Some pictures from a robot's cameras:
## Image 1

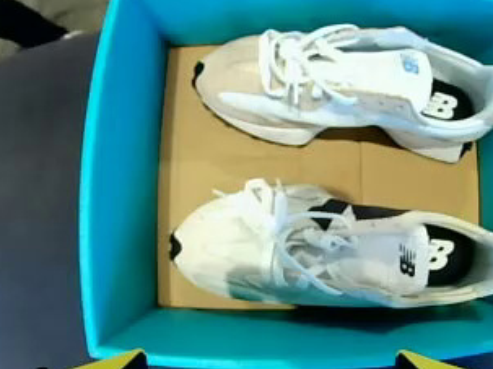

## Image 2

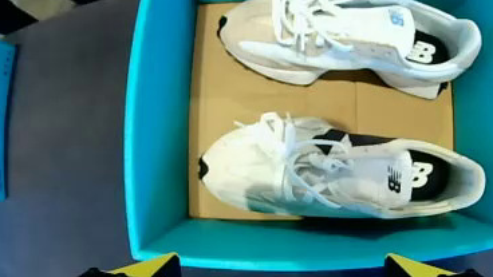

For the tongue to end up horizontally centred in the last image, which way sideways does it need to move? left
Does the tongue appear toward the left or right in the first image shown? right
